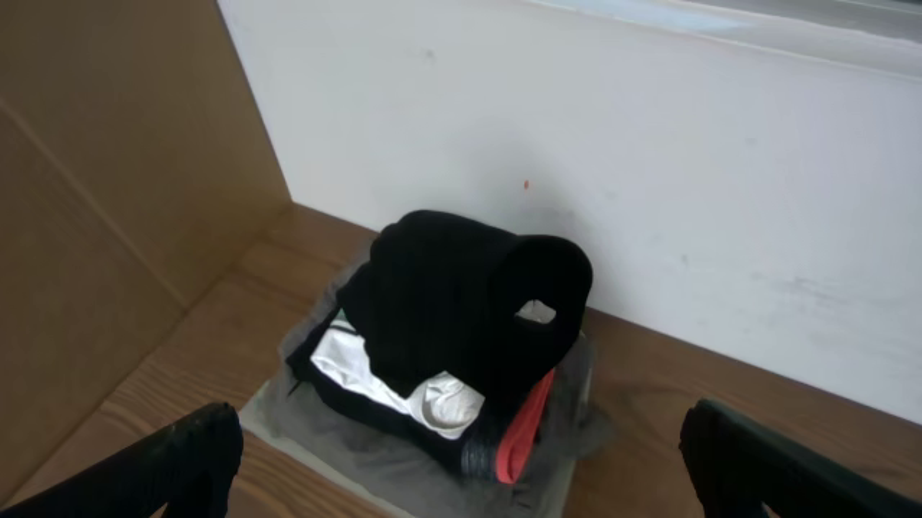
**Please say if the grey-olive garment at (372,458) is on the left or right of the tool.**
left

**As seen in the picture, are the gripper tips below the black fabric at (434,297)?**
yes

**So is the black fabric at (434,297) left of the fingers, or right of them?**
left

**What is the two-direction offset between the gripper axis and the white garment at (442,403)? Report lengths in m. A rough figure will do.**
0.02 m left, 0.24 m down

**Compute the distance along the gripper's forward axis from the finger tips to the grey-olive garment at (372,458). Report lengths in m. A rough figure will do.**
roughly 0.24 m

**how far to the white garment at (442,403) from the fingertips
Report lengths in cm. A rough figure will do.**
roughly 35 cm

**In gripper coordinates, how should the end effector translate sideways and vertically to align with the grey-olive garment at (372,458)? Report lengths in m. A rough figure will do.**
0.09 m left, 0.28 m down

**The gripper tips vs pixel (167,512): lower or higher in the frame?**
higher

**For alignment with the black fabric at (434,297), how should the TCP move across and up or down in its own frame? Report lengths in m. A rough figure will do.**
0.03 m left, 0.16 m down

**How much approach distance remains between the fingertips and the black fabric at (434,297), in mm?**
roughly 312 mm

